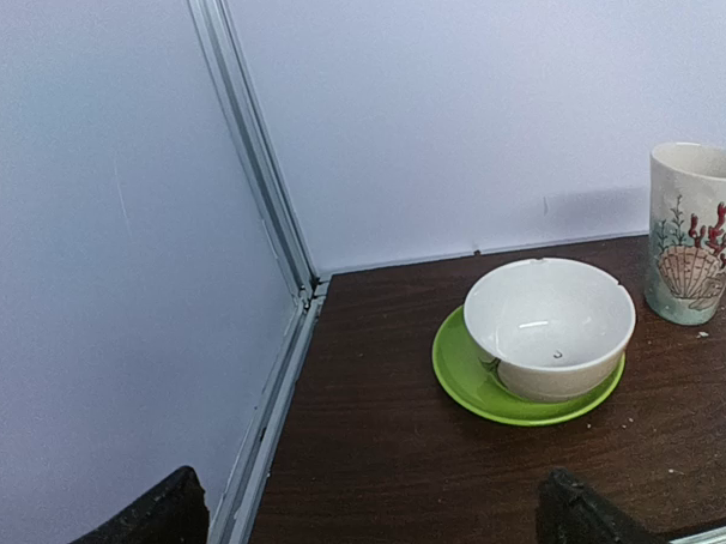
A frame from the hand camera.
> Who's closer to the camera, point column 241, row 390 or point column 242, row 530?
point column 242, row 530
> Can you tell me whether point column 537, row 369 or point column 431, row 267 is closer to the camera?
point column 537, row 369
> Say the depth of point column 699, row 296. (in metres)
0.250 meters
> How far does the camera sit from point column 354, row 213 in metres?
0.478 meters
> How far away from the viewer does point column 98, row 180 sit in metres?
0.225 meters
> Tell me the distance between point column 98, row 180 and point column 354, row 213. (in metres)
0.302 meters
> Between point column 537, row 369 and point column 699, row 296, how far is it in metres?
0.185 meters
